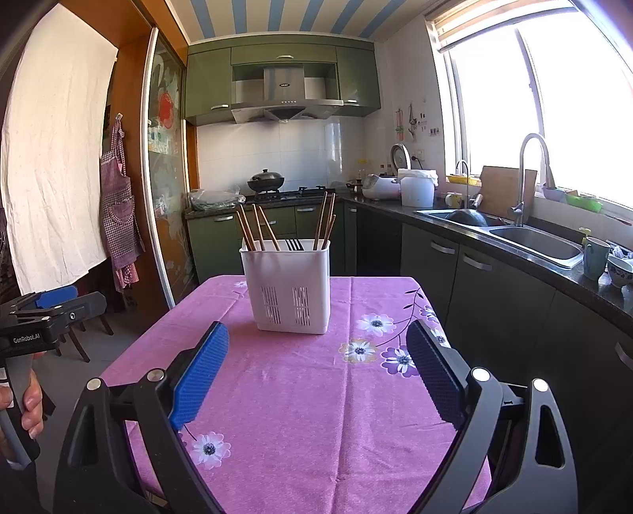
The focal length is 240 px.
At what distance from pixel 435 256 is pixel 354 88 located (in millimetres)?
1781

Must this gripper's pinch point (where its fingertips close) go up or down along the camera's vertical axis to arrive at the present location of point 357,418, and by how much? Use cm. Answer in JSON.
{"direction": "down", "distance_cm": 15.4}

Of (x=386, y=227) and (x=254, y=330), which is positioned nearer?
(x=254, y=330)

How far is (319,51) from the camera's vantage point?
1583 millimetres

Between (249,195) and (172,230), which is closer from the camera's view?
(172,230)

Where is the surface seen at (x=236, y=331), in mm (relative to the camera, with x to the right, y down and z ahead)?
(-147, 133, 435)

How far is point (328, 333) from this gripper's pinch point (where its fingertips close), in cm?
30.7

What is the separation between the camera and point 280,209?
1842 millimetres

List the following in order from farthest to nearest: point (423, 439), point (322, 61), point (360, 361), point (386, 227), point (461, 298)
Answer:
point (322, 61) → point (386, 227) → point (461, 298) → point (360, 361) → point (423, 439)

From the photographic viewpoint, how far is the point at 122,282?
1131 mm

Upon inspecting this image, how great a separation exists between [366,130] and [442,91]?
3.606 feet

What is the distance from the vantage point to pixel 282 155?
7.258ft

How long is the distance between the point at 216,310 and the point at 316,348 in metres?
0.258

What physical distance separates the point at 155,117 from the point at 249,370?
1643mm

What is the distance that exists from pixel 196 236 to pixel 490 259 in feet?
6.182

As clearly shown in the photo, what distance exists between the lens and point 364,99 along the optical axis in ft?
5.987

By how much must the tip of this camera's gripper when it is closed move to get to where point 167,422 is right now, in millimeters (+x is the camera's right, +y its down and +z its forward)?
(-44, 11, -79)

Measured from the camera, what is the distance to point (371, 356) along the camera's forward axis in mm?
352

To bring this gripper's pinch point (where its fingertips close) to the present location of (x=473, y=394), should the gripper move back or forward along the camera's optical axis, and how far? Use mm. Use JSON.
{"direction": "back", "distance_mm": 70}

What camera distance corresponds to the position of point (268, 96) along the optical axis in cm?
173.3

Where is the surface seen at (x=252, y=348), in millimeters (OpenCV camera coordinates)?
(-105, 149, 387)

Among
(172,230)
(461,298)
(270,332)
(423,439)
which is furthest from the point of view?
(172,230)

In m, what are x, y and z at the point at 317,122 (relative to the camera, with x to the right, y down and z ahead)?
(0.033, -1.400, 2.181)

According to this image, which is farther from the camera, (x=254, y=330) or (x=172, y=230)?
(x=172, y=230)

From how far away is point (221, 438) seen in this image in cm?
21.9

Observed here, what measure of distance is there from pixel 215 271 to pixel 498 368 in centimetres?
196.7

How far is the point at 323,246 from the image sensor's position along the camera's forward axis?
1.290 ft
